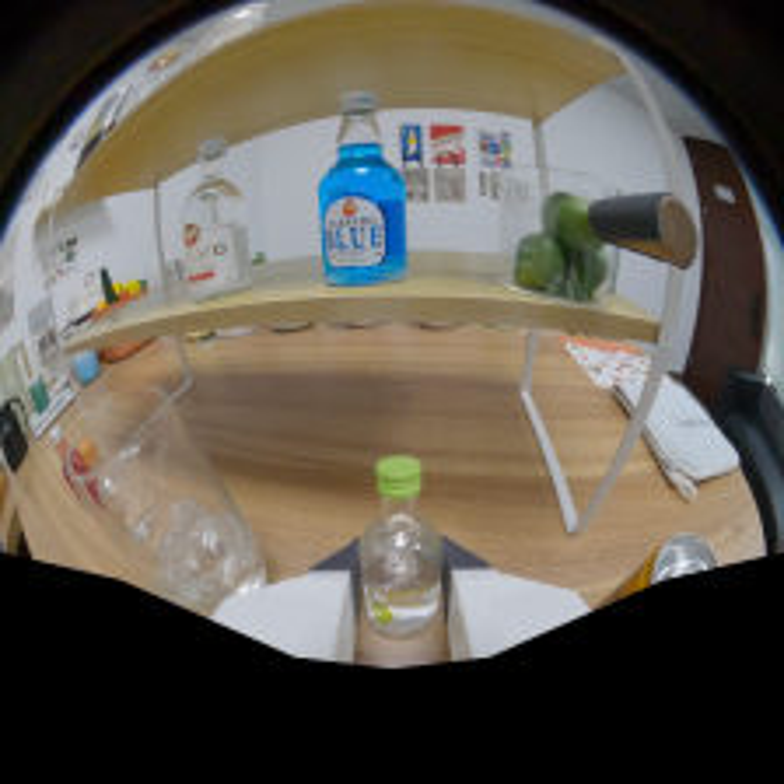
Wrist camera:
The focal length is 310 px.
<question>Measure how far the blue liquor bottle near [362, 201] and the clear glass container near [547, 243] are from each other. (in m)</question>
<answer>~0.074 m.</answer>
